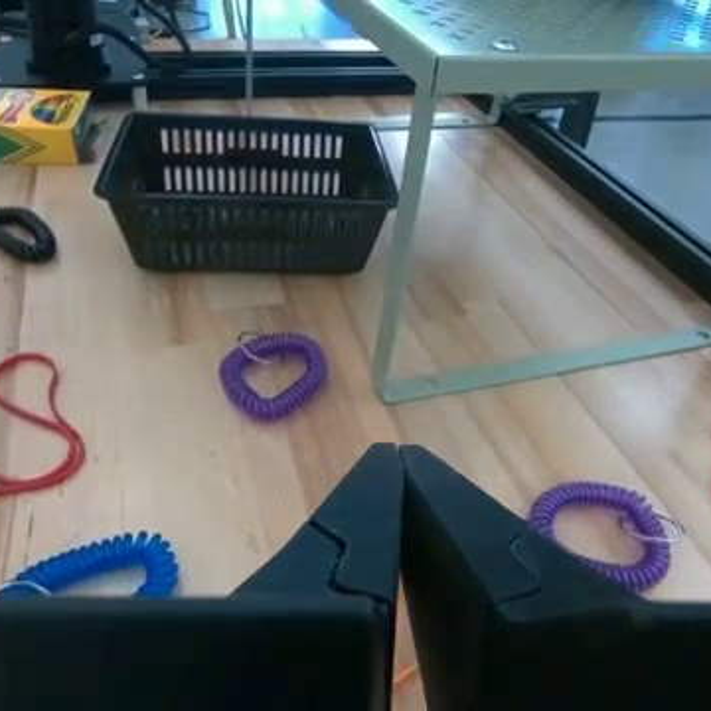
If the image were flipped vertically, which would be further left, the blue coil at (x=125, y=552) or the purple coil at (x=279, y=344)?
The blue coil.

After a left-right flip of the image, is the purple coil at (x=279, y=344) to the right or left of the blue coil at (x=125, y=552)?
Left.

Sweeping your gaze up the frame from its lower edge, which would you notice first, the blue coil at (x=125, y=552) or the purple coil at (x=279, y=344)?
The blue coil.

